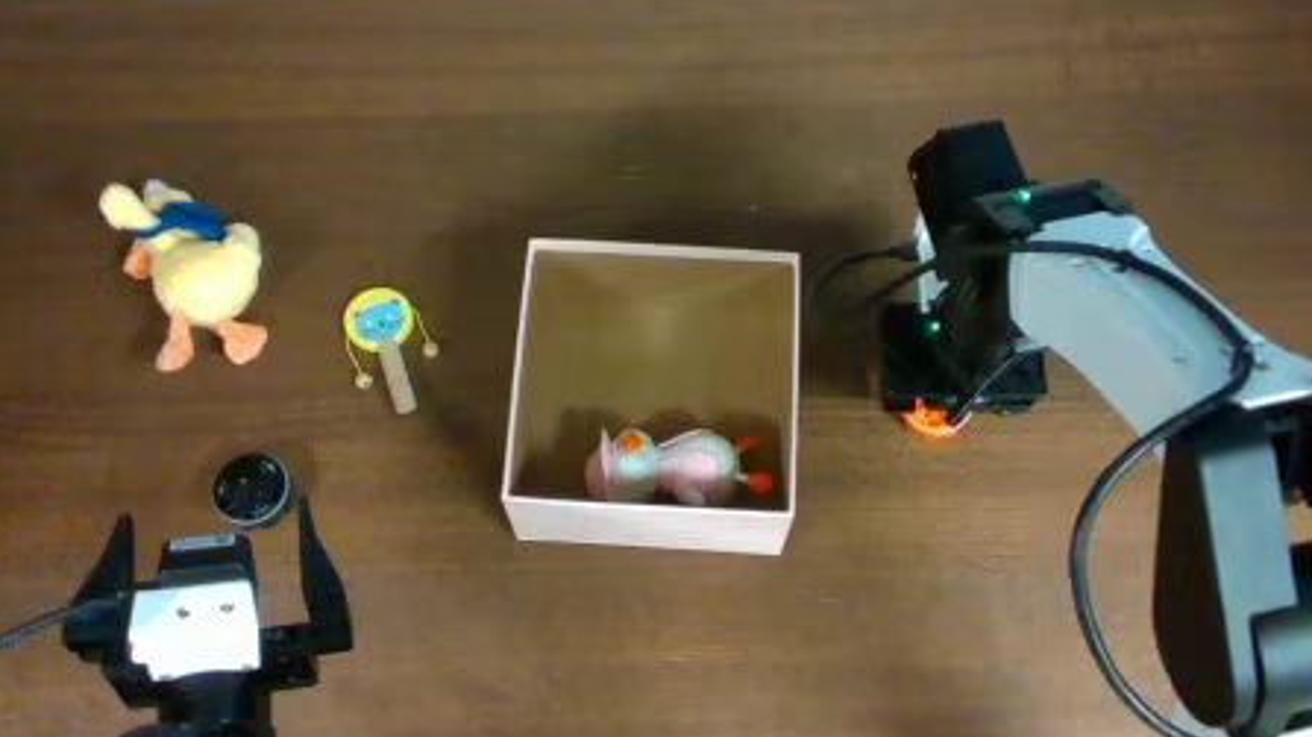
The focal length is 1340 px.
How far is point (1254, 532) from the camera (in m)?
0.490
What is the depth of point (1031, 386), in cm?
84.8
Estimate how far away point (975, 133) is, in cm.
76.9
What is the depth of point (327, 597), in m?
0.721
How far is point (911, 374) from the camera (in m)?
0.845
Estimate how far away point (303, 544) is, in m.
0.741
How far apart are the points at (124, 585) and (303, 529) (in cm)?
10.5
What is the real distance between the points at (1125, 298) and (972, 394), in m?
0.252
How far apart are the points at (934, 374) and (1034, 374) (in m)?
0.065
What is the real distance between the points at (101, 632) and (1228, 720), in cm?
53.5
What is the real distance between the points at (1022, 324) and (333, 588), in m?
0.388
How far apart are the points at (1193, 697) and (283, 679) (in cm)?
46.7
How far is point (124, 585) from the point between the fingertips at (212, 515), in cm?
6.0
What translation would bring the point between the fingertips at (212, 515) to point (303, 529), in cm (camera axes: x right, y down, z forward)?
5.7, 0.6, -1.8
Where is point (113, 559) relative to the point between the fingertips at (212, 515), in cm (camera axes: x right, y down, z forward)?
-4.1, 1.9, -4.1
